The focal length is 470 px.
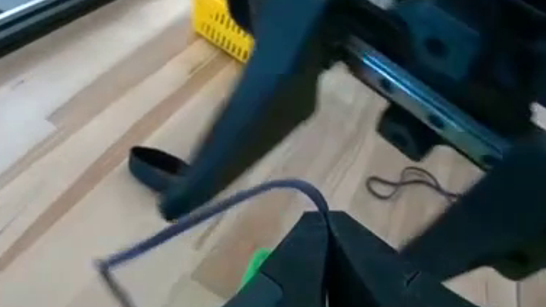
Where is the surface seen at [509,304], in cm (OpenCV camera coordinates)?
(21.3, 13.6, 41.5)

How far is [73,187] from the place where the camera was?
13.43 inches

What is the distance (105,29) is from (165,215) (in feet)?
1.274

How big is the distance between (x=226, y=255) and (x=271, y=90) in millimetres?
232

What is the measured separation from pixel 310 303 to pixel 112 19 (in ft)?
1.570

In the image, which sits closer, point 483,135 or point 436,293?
point 436,293

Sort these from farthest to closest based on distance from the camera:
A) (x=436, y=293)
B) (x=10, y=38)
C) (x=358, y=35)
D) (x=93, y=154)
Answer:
(x=10, y=38) > (x=93, y=154) > (x=358, y=35) > (x=436, y=293)

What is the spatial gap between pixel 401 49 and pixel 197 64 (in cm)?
36.4

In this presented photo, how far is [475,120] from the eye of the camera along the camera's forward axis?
0.140m

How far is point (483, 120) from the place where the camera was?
0.139 meters

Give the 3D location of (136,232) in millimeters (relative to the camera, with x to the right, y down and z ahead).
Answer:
(-96, 56, 335)

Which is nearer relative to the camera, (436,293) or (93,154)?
(436,293)

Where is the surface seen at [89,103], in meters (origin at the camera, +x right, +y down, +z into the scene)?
(-0.155, -0.042, 0.399)

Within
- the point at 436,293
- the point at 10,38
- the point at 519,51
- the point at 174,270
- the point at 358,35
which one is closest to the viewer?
the point at 436,293

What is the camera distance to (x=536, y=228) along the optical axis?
0.375ft

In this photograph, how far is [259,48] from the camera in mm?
143

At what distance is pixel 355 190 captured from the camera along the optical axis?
443 millimetres

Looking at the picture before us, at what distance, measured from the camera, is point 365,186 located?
0.453m

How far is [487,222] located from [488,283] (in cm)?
35.1

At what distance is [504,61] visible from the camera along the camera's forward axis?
13.1 cm

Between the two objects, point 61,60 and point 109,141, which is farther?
point 61,60

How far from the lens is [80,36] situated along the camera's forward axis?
0.449m

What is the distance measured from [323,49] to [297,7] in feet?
0.062
